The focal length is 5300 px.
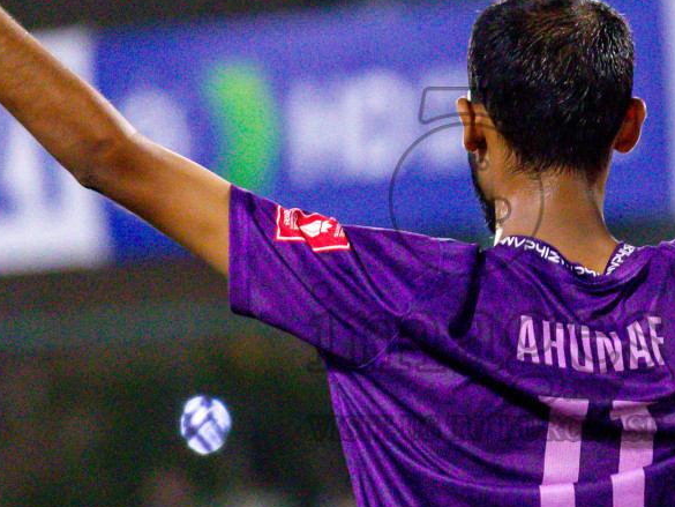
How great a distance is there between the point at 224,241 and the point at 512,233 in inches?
13.1

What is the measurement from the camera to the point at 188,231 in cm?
557

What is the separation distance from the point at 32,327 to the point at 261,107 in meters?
2.59

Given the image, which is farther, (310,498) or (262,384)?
(262,384)

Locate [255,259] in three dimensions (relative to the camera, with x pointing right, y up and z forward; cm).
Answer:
(-9, -1, 552)

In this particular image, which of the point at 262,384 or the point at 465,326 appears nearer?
the point at 465,326

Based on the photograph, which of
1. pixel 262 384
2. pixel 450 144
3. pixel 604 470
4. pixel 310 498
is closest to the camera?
pixel 604 470

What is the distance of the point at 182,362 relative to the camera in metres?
43.1

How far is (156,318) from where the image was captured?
68.4 ft

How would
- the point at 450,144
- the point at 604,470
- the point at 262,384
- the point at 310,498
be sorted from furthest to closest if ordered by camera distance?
1. the point at 262,384
2. the point at 310,498
3. the point at 450,144
4. the point at 604,470

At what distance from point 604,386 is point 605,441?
6cm

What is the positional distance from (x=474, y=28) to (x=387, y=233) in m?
0.24

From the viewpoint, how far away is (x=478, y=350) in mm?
5443

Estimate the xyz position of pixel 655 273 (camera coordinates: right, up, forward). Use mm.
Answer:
(339, -21, 5641)

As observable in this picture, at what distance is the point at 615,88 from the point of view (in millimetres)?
5674

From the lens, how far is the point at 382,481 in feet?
18.1

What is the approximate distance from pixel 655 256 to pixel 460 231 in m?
14.4

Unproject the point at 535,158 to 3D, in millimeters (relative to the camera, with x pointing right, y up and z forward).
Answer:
(214, 102, 5700)

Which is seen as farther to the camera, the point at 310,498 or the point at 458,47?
the point at 310,498

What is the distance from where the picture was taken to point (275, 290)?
5516 millimetres

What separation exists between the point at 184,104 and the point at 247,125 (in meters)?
0.27

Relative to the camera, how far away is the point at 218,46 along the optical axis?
64.6 ft

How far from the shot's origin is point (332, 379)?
5.50 meters
